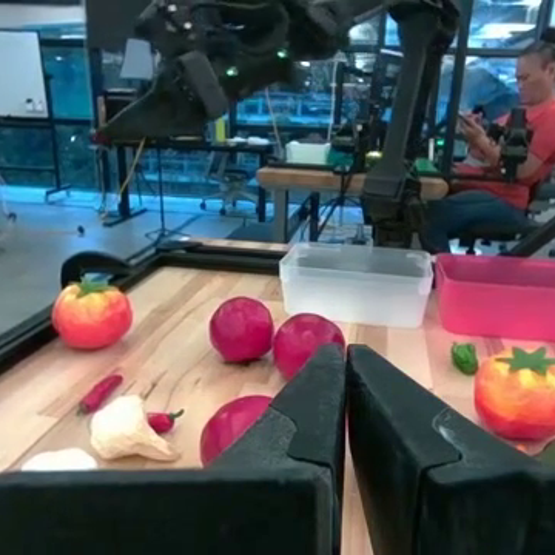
Where is the pepper seen at [105, 386] relative to my fingertips, in my own frame?
A. left: 18.2 cm, up: 18.2 cm and forward: 28.8 cm B. right: 18.2 cm, down: 18.2 cm and forward: 28.8 cm C. left: 18.2 cm, down: 18.2 cm and forward: 28.8 cm D. right: 18.2 cm, up: 18.2 cm and forward: 28.8 cm
C
How far apart sideways are the gripper tips and the garlic seen at [124, 437], and in what direction?
A. left: 13.3 cm B. right: 13.3 cm
A
how far forward must the claw go to be level with the garlic seen at [124, 437]
A. 13.3 cm B. 19.6 cm C. 9.0 cm
B
Tell me whether the garlic seen at [124, 437] is above or below the gripper axis in the wrist view, and how far.
A. up: 16.6 cm B. down: 16.6 cm
B
